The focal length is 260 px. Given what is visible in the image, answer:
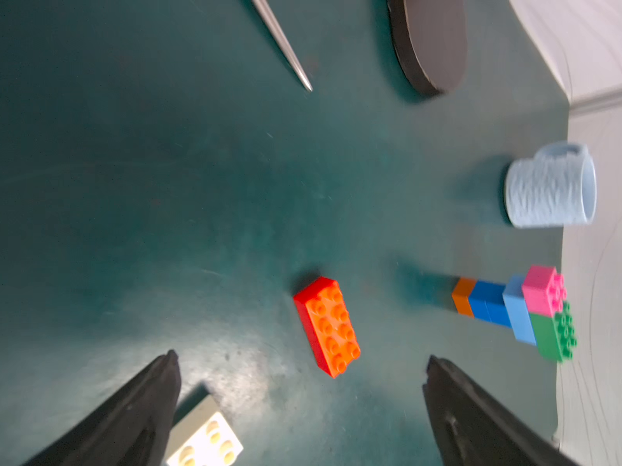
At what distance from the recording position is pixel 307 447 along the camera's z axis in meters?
0.211

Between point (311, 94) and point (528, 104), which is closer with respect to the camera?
point (311, 94)

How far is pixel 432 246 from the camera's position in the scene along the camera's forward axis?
307 mm

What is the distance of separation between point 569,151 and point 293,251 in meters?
0.472

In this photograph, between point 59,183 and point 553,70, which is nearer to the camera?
point 59,183

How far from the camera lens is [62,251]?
12.5 centimetres

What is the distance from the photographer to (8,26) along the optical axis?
4.40 inches

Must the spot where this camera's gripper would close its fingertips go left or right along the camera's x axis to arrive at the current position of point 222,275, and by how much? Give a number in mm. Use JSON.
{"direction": "left", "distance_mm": 55}

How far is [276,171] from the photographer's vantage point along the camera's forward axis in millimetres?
190

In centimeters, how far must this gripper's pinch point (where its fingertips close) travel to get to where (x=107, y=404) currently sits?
5.9

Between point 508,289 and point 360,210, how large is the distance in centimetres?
18.9

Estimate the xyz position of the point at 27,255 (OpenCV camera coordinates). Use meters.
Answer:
(-0.133, 0.010, 0.118)

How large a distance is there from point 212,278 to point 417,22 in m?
0.289

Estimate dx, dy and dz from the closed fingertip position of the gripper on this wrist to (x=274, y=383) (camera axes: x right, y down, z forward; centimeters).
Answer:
(-2.5, 5.5, 9.6)

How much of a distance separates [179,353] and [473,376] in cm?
38.7

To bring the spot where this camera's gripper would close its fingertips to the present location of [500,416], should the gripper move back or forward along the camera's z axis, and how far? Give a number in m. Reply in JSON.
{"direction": "back", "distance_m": 0.027}

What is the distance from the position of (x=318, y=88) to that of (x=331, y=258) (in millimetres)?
132

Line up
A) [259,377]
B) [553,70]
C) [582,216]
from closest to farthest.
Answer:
[259,377]
[582,216]
[553,70]

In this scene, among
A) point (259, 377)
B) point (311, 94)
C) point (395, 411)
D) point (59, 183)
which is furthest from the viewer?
point (395, 411)

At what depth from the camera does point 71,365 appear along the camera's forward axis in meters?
0.128

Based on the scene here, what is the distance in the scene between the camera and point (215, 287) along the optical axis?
167 mm

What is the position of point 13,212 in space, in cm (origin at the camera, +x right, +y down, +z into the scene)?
(-13.6, -0.9, 11.5)

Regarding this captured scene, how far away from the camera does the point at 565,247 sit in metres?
0.613

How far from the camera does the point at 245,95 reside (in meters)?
0.176

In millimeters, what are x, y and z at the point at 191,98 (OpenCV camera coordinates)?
(-74, -78, 156)

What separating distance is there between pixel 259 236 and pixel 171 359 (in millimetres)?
102

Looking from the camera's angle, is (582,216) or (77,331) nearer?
(77,331)
